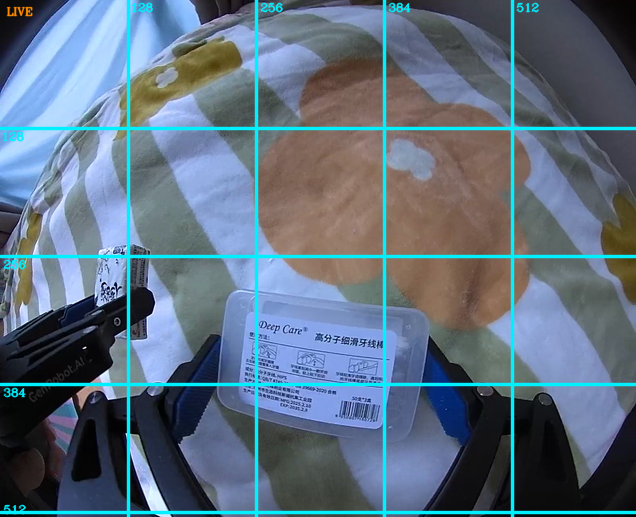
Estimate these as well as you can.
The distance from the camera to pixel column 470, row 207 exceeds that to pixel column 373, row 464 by 56 millimeters.
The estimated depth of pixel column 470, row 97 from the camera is 196 millimeters.
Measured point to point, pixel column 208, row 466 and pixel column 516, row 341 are 291 millimeters apart.
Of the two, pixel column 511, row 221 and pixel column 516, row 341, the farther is pixel column 511, row 221.
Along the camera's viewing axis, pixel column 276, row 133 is 227 millimeters out.
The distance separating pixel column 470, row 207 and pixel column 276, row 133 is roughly 207 millimeters.
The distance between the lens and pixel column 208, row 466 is 159 millimeters.
